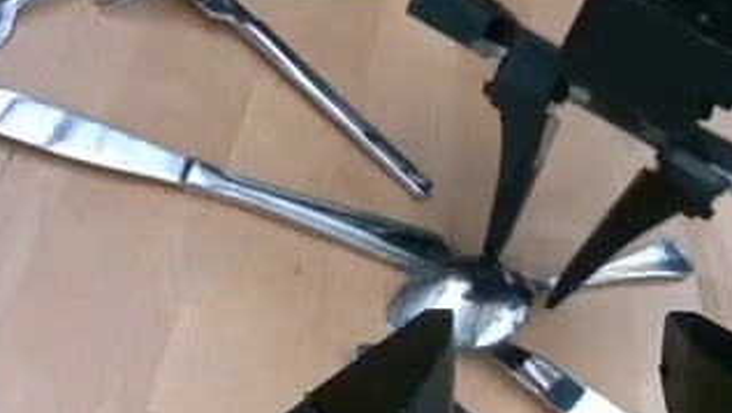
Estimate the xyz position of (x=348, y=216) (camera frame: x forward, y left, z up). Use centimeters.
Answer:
(30.1, 0.6, -0.4)

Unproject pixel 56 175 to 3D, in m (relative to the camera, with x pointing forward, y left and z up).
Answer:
(0.270, 0.103, 0.010)

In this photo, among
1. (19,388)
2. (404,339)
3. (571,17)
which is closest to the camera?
(404,339)

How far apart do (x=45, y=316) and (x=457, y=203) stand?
0.170 metres

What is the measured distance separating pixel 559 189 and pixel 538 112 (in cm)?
9.4

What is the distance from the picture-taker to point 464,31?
28.2cm

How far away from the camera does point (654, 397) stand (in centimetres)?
30.7

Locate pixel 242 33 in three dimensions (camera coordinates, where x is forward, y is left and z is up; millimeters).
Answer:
(342, 53, 76)

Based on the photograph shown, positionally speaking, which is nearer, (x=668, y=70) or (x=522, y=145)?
(x=668, y=70)

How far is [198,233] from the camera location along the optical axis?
0.276 m

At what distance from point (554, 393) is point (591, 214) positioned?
112 mm

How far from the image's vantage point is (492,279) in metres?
0.304

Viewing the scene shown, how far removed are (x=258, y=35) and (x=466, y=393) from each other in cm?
17.9

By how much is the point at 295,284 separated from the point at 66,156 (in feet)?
0.294

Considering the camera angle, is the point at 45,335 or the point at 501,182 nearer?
the point at 45,335

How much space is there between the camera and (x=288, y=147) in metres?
0.316

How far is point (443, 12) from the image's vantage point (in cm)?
28.3

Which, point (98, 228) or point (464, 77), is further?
point (464, 77)

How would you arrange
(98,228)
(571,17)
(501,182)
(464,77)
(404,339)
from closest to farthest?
(404,339) < (98,228) < (501,182) < (464,77) < (571,17)

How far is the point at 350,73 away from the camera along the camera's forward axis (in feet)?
1.175

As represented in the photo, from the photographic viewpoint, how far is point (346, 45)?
36.8cm

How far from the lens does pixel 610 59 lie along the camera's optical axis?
0.251 metres

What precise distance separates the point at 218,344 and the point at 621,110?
0.539 ft
